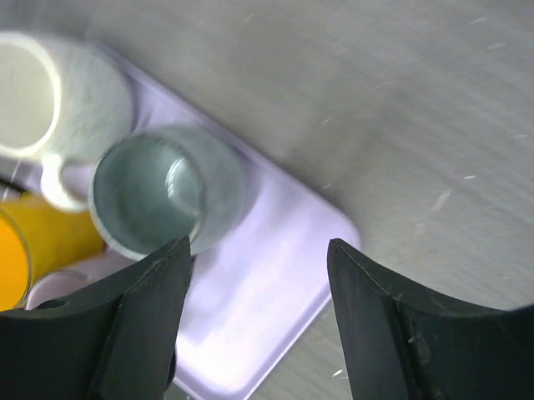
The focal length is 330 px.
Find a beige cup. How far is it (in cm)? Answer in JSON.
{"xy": [68, 104], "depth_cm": 21.4}
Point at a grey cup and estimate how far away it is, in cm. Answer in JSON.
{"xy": [168, 183], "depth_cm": 28.7}
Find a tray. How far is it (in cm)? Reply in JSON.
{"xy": [260, 287], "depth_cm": 28.8}
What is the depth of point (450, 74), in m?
0.232
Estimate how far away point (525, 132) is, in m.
0.227
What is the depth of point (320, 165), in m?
0.263
